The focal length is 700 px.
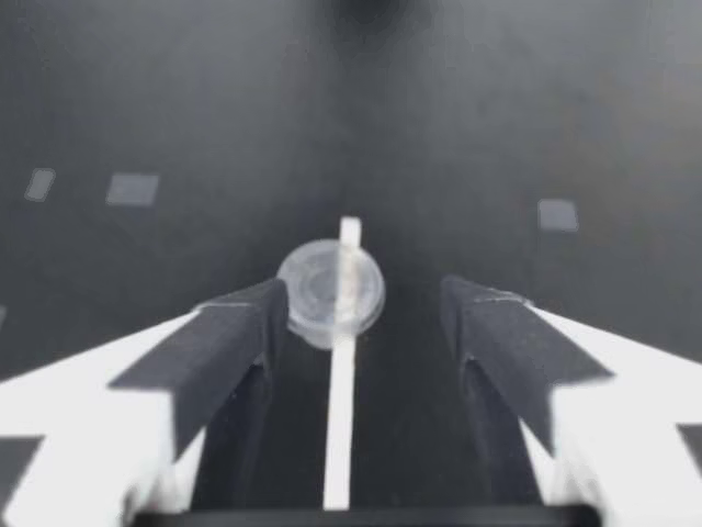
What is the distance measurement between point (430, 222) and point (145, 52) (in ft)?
0.674

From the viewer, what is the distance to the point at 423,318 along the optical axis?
1.081ft

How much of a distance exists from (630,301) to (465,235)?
8.7 cm

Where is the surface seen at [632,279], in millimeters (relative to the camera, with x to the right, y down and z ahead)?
(131, 10, 352)

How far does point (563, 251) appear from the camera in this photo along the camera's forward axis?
0.358 m

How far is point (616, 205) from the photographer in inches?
14.88

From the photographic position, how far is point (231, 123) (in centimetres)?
39.2

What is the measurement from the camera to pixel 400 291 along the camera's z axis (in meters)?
0.336

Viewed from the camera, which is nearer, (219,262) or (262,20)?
(219,262)

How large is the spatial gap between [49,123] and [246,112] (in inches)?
4.22

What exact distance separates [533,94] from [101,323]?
0.275 metres

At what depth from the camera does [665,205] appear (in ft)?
1.247

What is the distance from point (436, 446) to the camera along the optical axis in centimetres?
29.7

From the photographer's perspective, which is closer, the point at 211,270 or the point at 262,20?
the point at 211,270

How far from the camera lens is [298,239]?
1.140 feet

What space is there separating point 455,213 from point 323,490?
0.516 feet

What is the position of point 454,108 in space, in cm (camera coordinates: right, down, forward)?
(4.8, -8.9, 41.0)

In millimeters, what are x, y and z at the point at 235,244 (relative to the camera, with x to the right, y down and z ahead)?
(-67, -8, 344)

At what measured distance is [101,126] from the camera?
1.264 feet

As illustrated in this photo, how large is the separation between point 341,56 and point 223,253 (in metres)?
0.160
